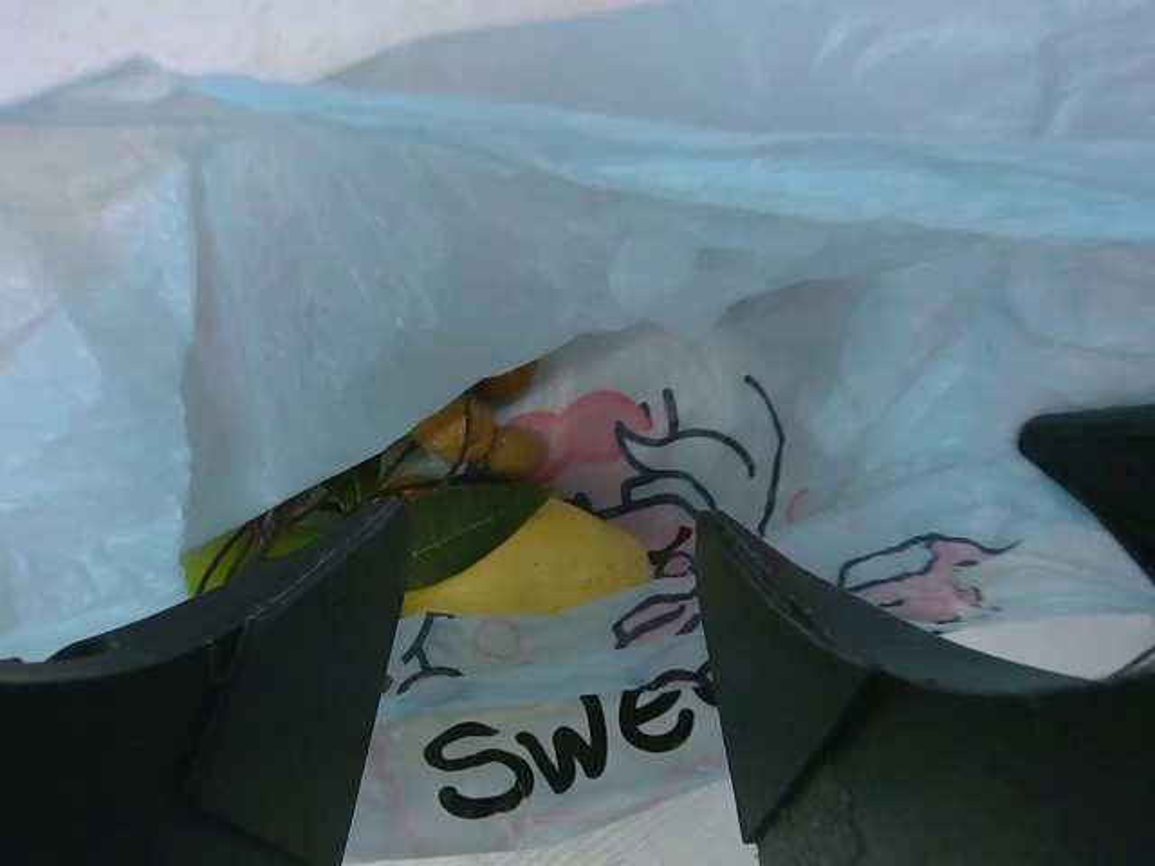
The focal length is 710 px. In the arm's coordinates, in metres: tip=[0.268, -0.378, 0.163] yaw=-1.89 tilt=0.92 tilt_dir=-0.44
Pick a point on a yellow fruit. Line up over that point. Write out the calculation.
Yellow fruit: pixel (567, 558)
Where the gripper would land: (520, 499)
Offset right in the picture ≈ 0.014 m
Offset up in the picture ≈ -0.017 m
Picture right, in the arm's axes = (cos(yaw), sin(yaw)) = (cos(-1.89), sin(-1.89)) = (-0.314, -0.949)
Picture up, in the arm's axes = (-sin(yaw), cos(yaw)) = (0.949, -0.314)
Move = offset right * picture right + offset up * picture up = 0.014 * (-0.314, -0.949) + (-0.017) * (0.949, -0.314) = (-0.021, -0.008) m
New position = tip + move = (0.268, -0.378) + (-0.021, -0.008) = (0.247, -0.386) m
Distance to move = sqrt((-0.021)^2 + (-0.008)^2) = 0.022 m
Lined up to begin with (within 0.02 m)? 0.022 >= 0.02, so no
